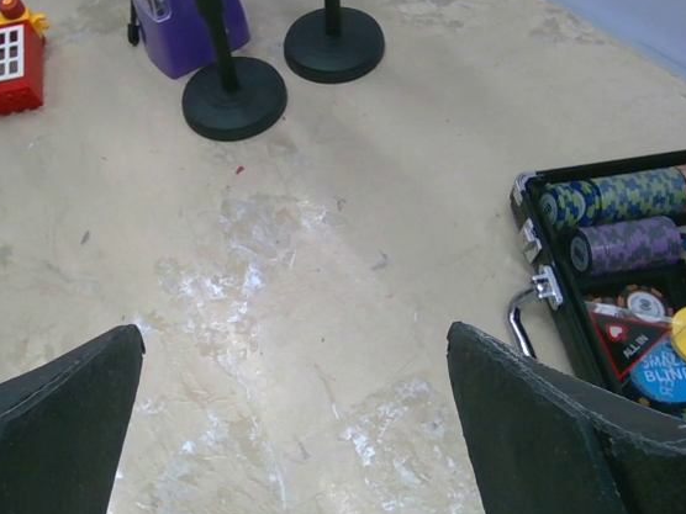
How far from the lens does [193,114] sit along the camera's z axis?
21.03 inches

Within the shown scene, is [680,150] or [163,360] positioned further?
[680,150]

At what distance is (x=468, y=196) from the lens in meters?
0.493

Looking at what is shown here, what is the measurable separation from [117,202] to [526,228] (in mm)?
366

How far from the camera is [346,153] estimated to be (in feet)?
1.714

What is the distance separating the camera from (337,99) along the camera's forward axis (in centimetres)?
55.9

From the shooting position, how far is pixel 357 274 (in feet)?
1.494

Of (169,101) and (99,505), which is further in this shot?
(169,101)

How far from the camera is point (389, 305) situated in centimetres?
44.0

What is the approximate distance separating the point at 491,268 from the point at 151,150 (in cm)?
34.5

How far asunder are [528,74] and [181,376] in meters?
0.452

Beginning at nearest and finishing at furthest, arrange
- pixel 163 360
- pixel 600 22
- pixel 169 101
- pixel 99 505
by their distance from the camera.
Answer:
pixel 99 505
pixel 163 360
pixel 169 101
pixel 600 22

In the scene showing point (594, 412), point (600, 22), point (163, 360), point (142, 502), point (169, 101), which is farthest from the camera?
point (600, 22)

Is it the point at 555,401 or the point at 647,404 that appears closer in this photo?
the point at 555,401

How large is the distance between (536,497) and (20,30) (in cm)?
67.7

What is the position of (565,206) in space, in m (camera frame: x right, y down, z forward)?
(0.172, -0.039, 0.433)

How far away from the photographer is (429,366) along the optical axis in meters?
0.414

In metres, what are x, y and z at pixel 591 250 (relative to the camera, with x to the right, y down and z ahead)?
(0.182, -0.004, 0.411)

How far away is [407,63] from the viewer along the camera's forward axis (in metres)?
0.583

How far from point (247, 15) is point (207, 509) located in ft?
1.762

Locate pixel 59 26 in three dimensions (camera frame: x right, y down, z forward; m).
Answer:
(-0.350, -0.286, 0.636)

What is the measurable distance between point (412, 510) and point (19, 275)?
386 mm

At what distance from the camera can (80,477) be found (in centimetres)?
10.4
